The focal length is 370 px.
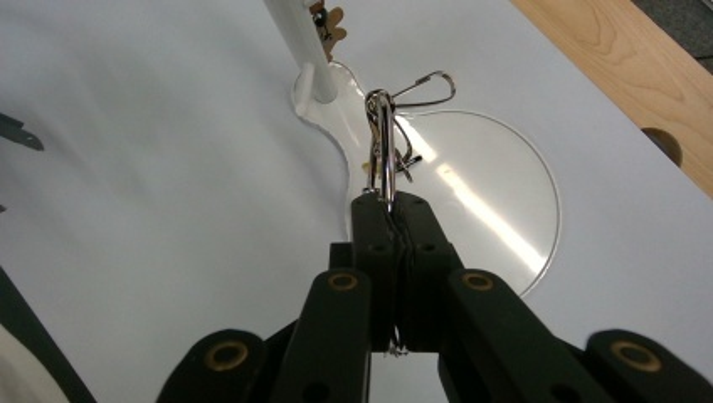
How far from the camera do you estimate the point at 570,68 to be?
30.3 cm

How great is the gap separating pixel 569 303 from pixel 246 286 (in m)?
0.267

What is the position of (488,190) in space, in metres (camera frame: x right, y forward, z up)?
(0.105, 0.290, 0.008)

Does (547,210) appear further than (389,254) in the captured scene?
Yes

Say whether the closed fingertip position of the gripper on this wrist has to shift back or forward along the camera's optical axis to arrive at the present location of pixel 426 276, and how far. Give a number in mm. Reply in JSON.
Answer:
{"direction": "back", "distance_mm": 33}

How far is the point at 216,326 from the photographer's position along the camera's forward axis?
317 millimetres

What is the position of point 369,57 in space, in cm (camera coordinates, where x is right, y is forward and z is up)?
(1.2, 31.9, 12.5)

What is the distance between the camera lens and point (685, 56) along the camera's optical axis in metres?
0.316

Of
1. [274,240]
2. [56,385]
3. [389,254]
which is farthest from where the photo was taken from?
[56,385]

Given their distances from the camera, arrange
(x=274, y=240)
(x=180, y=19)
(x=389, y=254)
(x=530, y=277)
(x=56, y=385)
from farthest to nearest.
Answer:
(x=56, y=385) → (x=180, y=19) → (x=274, y=240) → (x=530, y=277) → (x=389, y=254)

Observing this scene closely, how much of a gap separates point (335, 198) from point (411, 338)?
23.6cm

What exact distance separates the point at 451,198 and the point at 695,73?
0.243 m

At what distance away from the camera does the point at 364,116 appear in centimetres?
30.3

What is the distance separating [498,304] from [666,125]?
358 millimetres

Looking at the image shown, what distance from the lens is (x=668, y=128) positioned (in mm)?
312

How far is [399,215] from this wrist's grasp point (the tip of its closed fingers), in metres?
0.006

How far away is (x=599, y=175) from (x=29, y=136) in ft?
1.423

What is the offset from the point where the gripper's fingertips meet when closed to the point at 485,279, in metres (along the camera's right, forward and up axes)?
(0.017, -0.040, -0.009)

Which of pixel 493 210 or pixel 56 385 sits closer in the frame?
pixel 493 210

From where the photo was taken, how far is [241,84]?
328 mm

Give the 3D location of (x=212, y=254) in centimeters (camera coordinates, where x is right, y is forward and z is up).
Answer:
(-12.6, 32.1, -4.7)

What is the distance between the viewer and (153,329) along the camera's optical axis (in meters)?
0.322

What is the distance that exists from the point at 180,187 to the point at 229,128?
0.069 m

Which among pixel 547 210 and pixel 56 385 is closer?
pixel 547 210

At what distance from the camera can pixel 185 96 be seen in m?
0.332

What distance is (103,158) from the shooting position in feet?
1.104

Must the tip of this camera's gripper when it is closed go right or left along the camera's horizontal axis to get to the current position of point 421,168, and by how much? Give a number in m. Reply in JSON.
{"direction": "right", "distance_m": 0.044}
